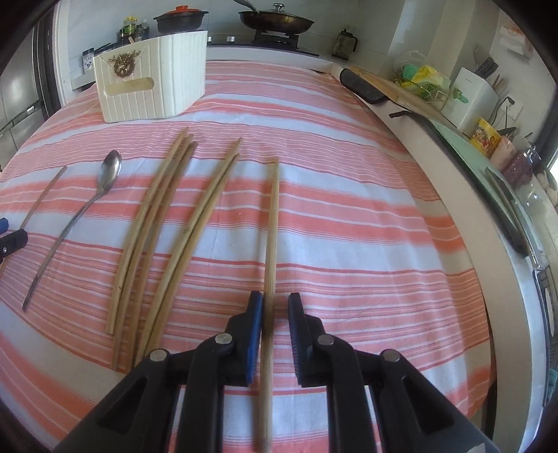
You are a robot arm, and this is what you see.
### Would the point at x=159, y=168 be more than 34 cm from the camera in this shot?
no

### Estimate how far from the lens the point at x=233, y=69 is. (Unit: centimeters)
Depth: 42.2 cm.

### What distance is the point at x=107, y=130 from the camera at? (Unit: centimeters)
Around 20.5 cm.

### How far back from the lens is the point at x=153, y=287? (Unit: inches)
The depth is 4.6 in.

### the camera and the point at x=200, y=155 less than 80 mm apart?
no

